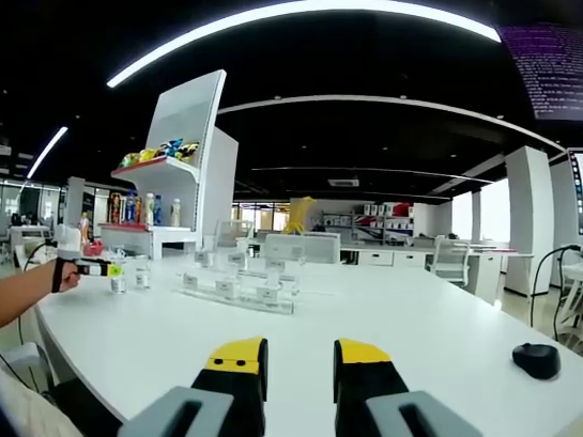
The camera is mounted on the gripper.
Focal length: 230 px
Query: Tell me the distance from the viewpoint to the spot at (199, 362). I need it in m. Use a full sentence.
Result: From where the picture was taken, the spot at (199, 362) is about 0.24 metres away.
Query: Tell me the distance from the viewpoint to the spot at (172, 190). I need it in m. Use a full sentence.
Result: From where the picture was taken, the spot at (172, 190) is about 1.35 metres away.
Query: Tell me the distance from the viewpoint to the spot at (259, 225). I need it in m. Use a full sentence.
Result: From where the picture was taken, the spot at (259, 225) is about 5.69 metres away.
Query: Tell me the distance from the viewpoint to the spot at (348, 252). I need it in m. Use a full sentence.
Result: From where the picture was taken, the spot at (348, 252) is about 2.68 metres away.
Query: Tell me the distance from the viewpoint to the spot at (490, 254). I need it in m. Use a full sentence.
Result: From where the picture was taken, the spot at (490, 254) is about 1.97 metres away.
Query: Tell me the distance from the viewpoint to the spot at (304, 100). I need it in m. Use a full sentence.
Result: From where the picture was taken, the spot at (304, 100) is about 2.84 metres away.
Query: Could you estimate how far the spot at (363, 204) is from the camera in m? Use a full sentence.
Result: The spot at (363, 204) has a depth from the camera of 5.78 metres.
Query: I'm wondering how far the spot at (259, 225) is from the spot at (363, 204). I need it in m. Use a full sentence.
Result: The 3D distance between the spot at (363, 204) and the spot at (259, 225) comes to 2.77 metres.
